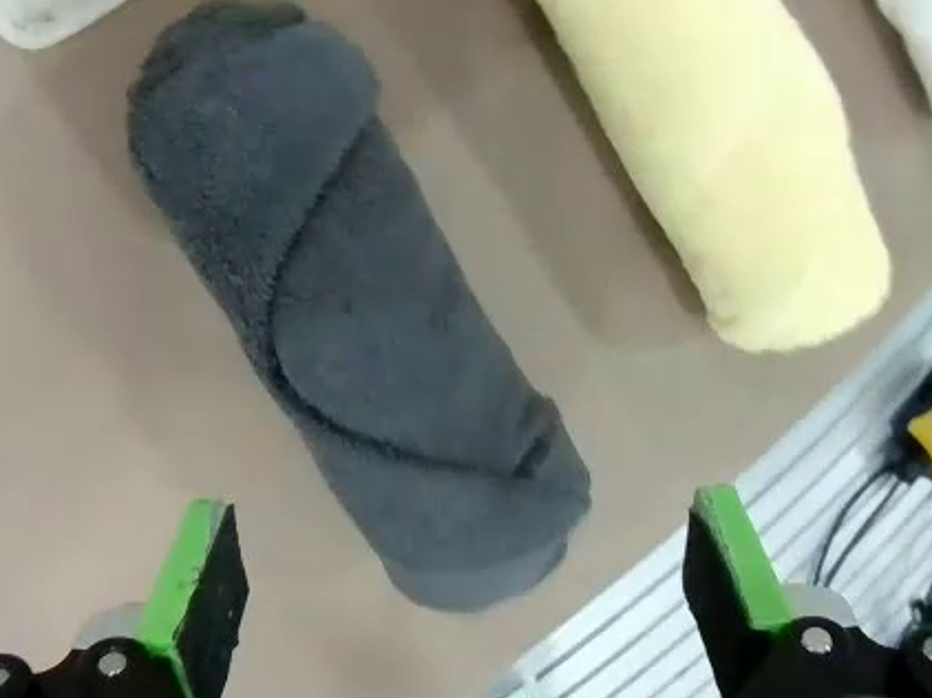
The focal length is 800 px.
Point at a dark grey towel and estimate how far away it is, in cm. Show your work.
Pixel: (341, 301)
Edges: (253, 364), (448, 247)
Apparent span = √((448 - 253)² + (364 - 247)²) = 227 px
Real span ≈ 6.9 cm
Depth = focal length × real span / apparent span = 800 × 6.9 / 227 = 24.3 cm
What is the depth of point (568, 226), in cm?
32.0
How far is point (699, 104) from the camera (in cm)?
26.4
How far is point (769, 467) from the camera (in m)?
0.55
